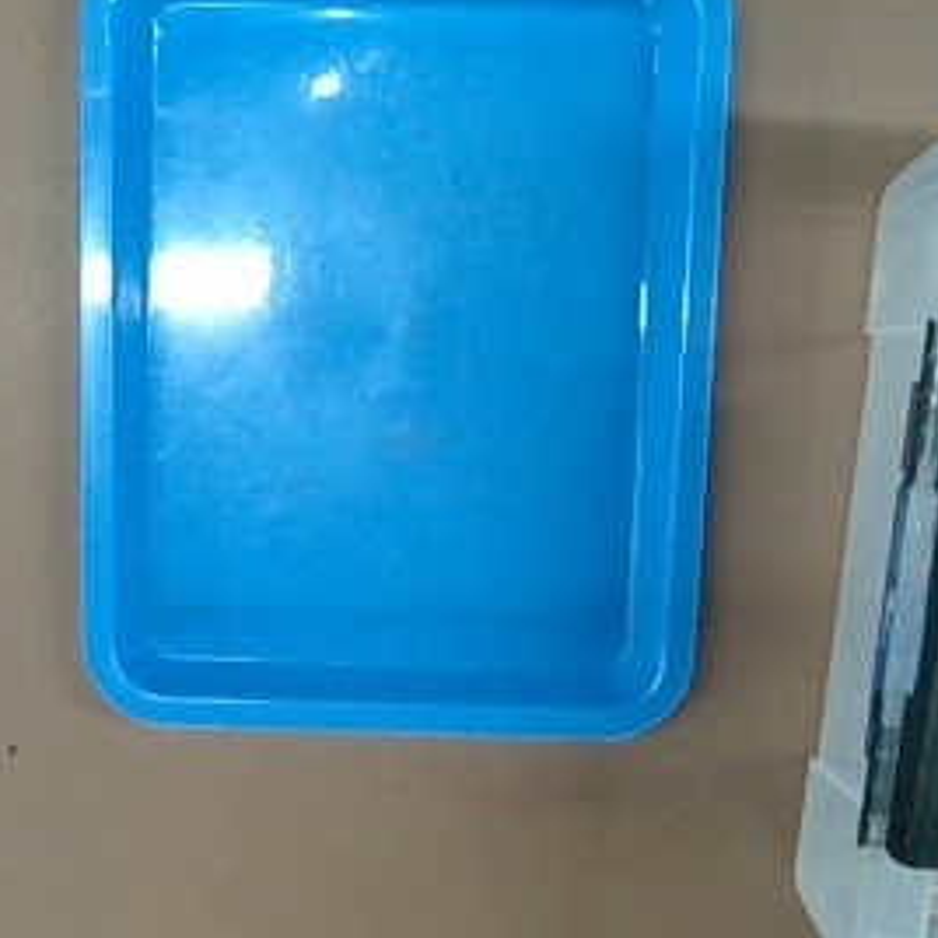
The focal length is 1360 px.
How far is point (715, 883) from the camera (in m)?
0.631
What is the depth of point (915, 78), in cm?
57.3
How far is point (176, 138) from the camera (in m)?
0.582
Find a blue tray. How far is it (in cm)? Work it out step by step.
Location: (404, 166)
Edges: (81, 315), (711, 336)
Size in the image = √((711 - 81)² + (336 - 315)²) = 630 px
True size ≈ 26.6 cm
Distance = focal length × true size / size in the image = 1360 × 26.6 / 630 = 57.4 cm
